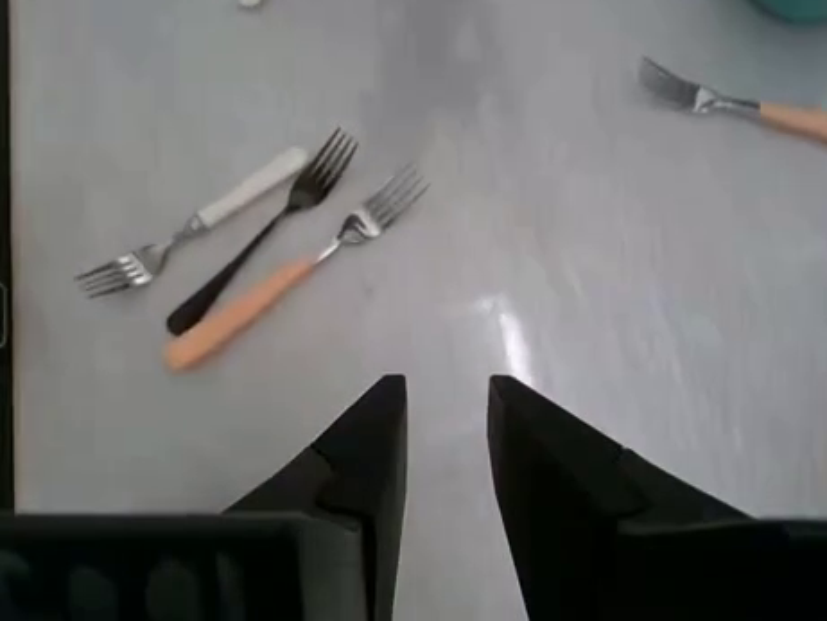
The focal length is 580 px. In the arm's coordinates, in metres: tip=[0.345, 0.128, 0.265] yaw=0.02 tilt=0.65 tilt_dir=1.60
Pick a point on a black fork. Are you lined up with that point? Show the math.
Black fork: at (325, 169)
Going straight down, the gripper lands at: (412, 456)
Gap right in the picture ≈ -0.059 m
Gap up in the picture ≈ 0.192 m
Picture right, in the arm's axes = (cos(yaw), sin(yaw)) = (cos(0.02), sin(0.02)) = (1.000, 0.020)
Picture up, in the arm's axes = (-sin(yaw), cos(yaw)) = (-0.020, 1.000)
Move = gap right × picture right + gap up × picture up = -0.059 × (1.000, 0.020) + 0.192 × (-0.020, 1.000) = (-0.063, 0.191) m
Goal = tip + move = (0.345, 0.128) + (-0.063, 0.191) = (0.282, 0.319) m
Distance to move = √((-0.063)² + 0.191²) = 0.201 m
Lined up (within 0.02 m)? 0.201 ≥ 0.02, so no
